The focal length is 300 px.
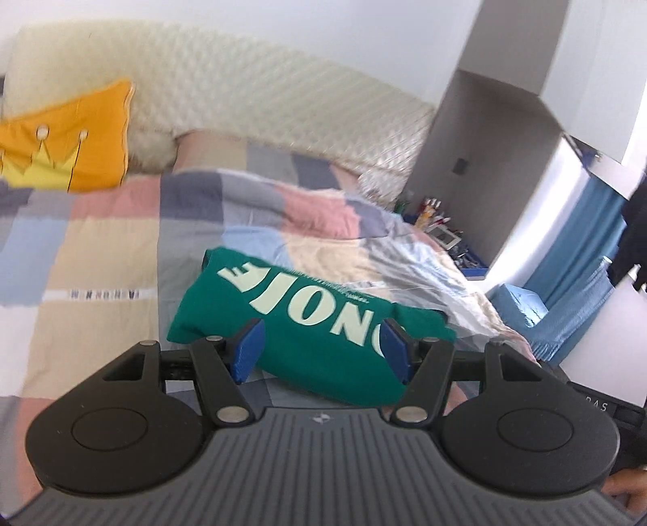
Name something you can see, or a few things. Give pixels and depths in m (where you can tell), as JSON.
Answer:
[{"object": "quilted cream headboard", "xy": [263, 93], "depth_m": 0.949}, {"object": "green sweatshirt", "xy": [307, 323]}, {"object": "patchwork bedspread", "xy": [101, 259], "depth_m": 0.537}, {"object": "yellow crown cushion", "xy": [68, 146]}, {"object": "cluttered bedside shelf", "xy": [445, 230], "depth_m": 1.585}]

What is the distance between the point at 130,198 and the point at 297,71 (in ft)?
2.337

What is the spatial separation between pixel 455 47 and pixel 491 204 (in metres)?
0.838

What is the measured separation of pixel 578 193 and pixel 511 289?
2.655 feet

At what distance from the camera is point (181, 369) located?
0.087m

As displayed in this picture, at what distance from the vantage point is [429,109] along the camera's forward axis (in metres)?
1.249

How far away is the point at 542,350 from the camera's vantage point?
140.4 centimetres

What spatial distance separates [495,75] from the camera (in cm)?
95.1

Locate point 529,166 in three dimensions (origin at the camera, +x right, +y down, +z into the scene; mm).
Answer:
(1018, -423, 1192)

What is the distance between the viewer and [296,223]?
86.2 centimetres

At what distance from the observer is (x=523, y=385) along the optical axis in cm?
6.2

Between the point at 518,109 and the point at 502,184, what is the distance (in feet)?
1.352

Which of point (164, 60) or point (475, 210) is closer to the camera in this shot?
point (164, 60)

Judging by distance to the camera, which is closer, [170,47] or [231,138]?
[170,47]

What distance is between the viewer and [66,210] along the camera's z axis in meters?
0.591

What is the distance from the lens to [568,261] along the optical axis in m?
1.499

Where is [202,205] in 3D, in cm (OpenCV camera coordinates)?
(-31.0, -12.2, 73.5)
